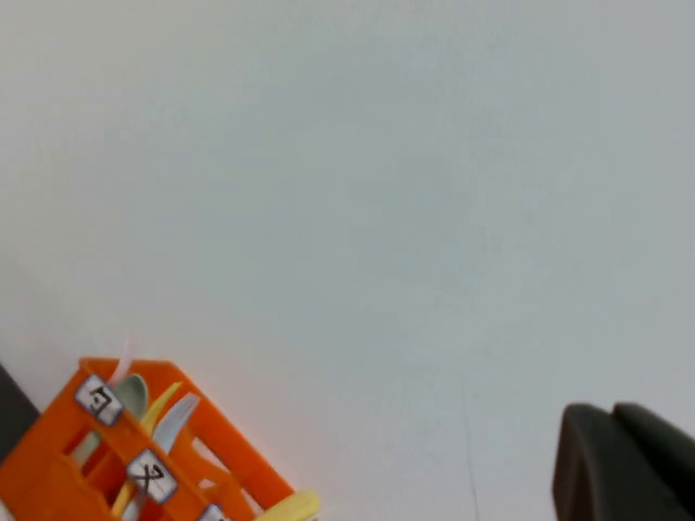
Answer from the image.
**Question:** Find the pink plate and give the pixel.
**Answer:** no pink plate in view

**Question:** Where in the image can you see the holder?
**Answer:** (109, 467)

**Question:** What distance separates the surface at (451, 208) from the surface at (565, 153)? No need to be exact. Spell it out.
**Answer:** eleven centimetres

